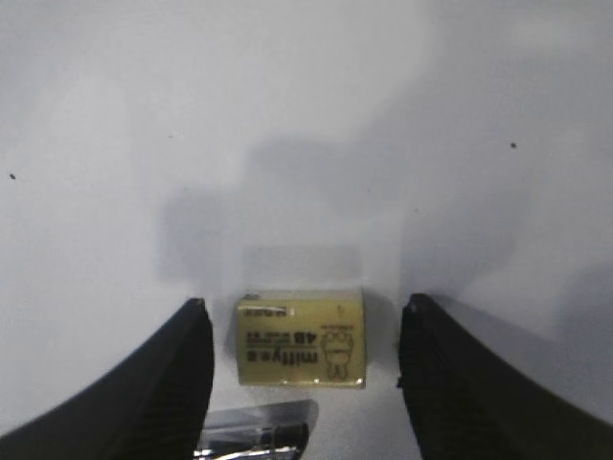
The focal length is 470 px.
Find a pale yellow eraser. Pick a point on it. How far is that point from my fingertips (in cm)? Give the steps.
Where the fingertips would meet: at (304, 310), depth: about 12.1 cm
Pale yellow eraser: at (301, 337), depth: about 11.4 cm
Forward = object depth - fingertip depth = 11.4 - 12.1 = -0.7 cm
Right of the fingertips: about -0.1 cm
Down from the fingertips: about 0.5 cm
Distance = sqrt(forward^2 + right^2 + down^2) = sqrt((-0.7)^2 + (-0.1)^2 + 0.5^2) = 0.9 cm
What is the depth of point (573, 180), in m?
0.11
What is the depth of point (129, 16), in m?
0.13
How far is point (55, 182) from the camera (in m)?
0.13
